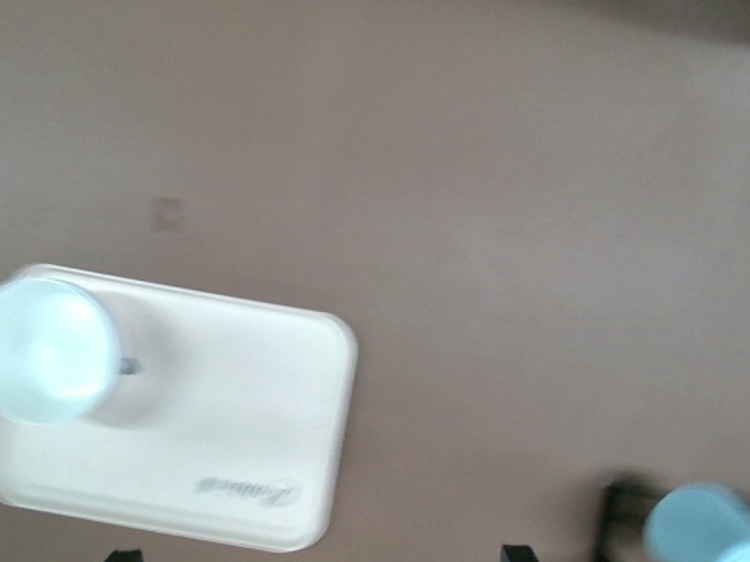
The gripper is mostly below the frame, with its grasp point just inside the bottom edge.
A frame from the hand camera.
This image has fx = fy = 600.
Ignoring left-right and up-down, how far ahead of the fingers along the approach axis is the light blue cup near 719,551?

239 millimeters

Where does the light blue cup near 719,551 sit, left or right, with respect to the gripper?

Right

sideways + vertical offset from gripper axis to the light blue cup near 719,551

Right by 255 millimeters and down by 111 millimeters

